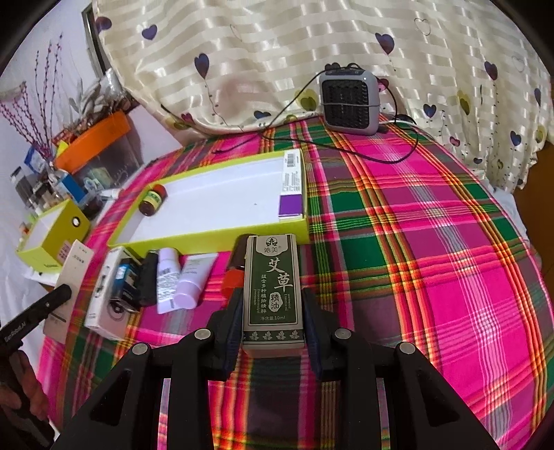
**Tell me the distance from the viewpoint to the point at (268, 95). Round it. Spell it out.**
Forty-three centimetres

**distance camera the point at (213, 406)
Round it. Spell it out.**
Twelve centimetres

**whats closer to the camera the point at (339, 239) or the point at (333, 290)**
The point at (333, 290)

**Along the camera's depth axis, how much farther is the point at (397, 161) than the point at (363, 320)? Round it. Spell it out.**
Thirteen centimetres

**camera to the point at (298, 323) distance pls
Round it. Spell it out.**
Ten centimetres

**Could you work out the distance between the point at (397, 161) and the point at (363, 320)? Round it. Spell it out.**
Twenty-five centimetres

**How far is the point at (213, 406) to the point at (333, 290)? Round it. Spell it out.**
Fourteen centimetres

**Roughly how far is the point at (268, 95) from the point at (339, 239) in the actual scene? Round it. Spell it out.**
Forty-two centimetres

